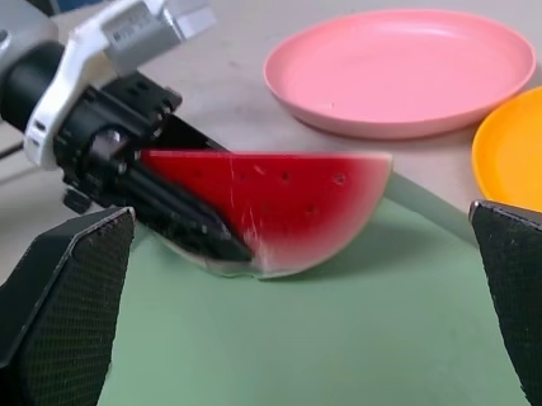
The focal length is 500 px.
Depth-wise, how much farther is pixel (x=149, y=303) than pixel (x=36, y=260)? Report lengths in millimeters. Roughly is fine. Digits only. 168
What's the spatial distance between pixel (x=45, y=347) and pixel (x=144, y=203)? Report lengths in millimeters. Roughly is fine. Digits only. 174
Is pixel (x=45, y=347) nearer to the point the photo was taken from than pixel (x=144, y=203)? Yes
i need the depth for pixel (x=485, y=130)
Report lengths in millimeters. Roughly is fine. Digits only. 295
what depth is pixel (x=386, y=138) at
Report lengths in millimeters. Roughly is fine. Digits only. 326
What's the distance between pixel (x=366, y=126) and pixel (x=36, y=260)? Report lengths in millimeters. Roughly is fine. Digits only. 267
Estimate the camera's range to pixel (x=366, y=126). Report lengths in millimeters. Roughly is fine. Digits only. 314
